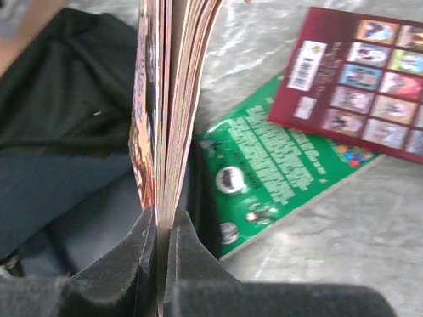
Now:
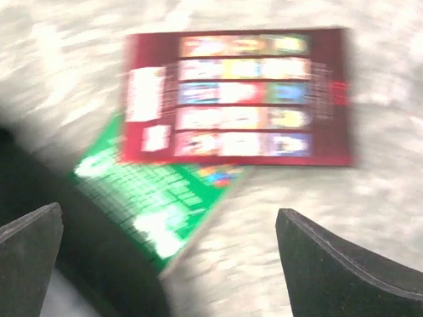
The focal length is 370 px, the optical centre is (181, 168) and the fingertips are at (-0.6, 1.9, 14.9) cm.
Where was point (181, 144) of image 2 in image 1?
[329, 119]
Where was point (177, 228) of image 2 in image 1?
[299, 190]
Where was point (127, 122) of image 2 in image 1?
[287, 87]
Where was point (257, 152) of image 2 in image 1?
[398, 145]
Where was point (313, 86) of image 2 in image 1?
out of view
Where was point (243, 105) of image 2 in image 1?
[399, 98]
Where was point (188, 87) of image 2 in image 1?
[352, 68]
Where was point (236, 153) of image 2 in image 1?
[378, 141]
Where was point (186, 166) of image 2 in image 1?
[327, 139]
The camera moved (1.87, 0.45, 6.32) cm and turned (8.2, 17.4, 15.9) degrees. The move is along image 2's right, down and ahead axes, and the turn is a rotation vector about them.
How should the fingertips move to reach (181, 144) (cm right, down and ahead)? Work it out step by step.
Same point in image 1: (329, 119)
Lens distortion: small
Without the rotation = (329, 119) rotated by (-8.2, -17.4, -15.9) degrees = (199, 153)
Disparity in x = 199 - 181 = 18 px
Pixels from centre = 199 - 181 = 18 px
Depth = (focal length · move right - pixels from centre · move ahead) / disparity = (370 · 1.87 - 18 · 6.32) / 18 = (691.9 - 113.76) / 18 = 578.14 / 18 = 32.1 cm
Right of the camera = (x - centre x) · depth / focal length = (181 - 181) · 32.1 / 370 = 0.0 cm
Down from the camera = (y - centre y) · depth / focal length = (144 - 168) · 32.1 / 370 = -2.1 cm
Offset = (right, down, depth) - fingertips = (0.0, -2.1, 32.1) - (-0.6, 1.9, 14.9) = (0.6, -4.0, 17.2) cm
Between the fingers? no
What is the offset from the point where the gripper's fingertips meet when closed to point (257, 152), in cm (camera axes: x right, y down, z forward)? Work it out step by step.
Same point in image 1: (398, 145)
Lens distortion: small
Without the rotation = (398, 145) rotated by (-8.2, -17.4, -15.9) degrees = (261, 160)
Disparity in y = 160 - 152 = 8 px, too small to triangulate
Estimated depth ≈ 30.7 cm
Right of the camera = (x - centre x) · depth / focal length = (257 - 181) · 30.7 / 370 = 6.3 cm
Down from the camera = (y - centre y) · depth / focal length = (152 - 168) · 30.7 / 370 = -1.3 cm
Offset = (right, down, depth) - fingertips = (6.3, -1.3, 30.7) - (-0.6, 1.9, 14.9) = (6.9, -3.2, 15.8) cm
Between the fingers? no
